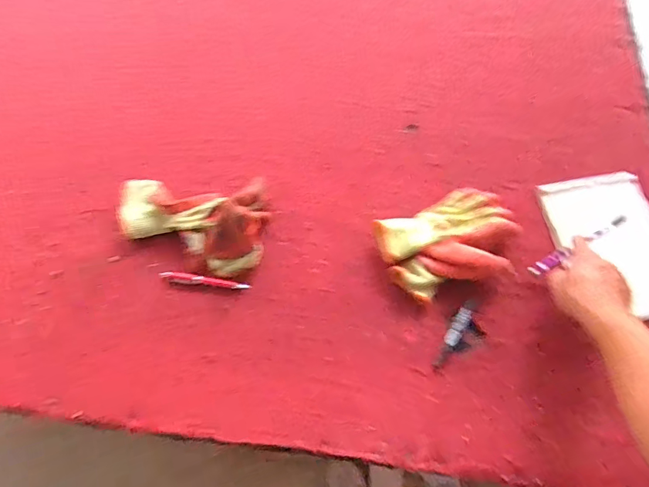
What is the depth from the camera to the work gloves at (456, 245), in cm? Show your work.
Edges: (387, 269), (514, 219)
Actual span parallel to the image plane ≈ 23.5 cm
Span in pixels = √((514 - 387)² + (269 - 219)²) = 136 px
Focal length ≈ 430 px
Distance from the camera = focal length × actual span / span in pixels = 430 × 23.5 / 136 = 74.3 cm
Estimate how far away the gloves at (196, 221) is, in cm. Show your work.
Edges: (117, 219), (271, 217)
Actual span parallel to the image plane ≈ 27.1 cm
Span in pixels = √((271 - 117)² + (219 - 217)²) = 154 px
Distance from the camera = focal length × actual span / span in pixels = 430 × 27.1 / 154 = 75.7 cm
